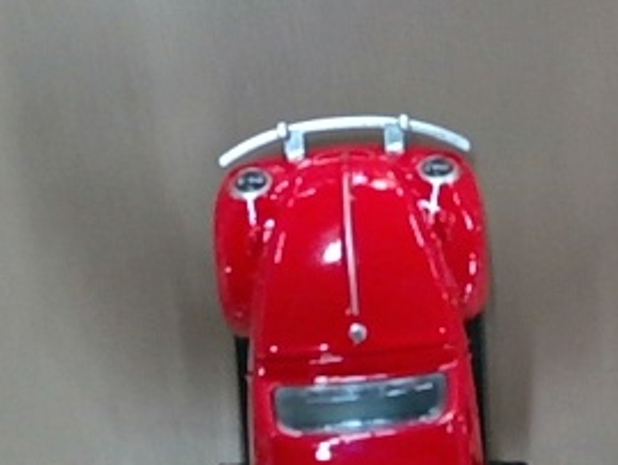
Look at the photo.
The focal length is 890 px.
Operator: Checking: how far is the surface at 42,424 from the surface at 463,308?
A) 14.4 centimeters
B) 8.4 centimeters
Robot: B) 8.4 centimeters
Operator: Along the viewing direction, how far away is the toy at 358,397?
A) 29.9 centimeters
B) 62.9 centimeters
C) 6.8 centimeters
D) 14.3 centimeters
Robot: D) 14.3 centimeters
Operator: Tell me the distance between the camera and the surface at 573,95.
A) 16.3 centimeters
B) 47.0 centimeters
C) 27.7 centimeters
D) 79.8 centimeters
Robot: A) 16.3 centimeters
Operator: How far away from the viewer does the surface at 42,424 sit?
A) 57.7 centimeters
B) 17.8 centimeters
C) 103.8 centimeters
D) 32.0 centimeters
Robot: B) 17.8 centimeters
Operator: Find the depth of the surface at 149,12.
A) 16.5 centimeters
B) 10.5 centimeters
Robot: A) 16.5 centimeters
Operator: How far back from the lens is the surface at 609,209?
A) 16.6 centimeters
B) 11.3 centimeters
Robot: A) 16.6 centimeters
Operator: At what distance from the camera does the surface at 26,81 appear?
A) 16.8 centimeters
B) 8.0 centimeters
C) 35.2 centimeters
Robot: A) 16.8 centimeters
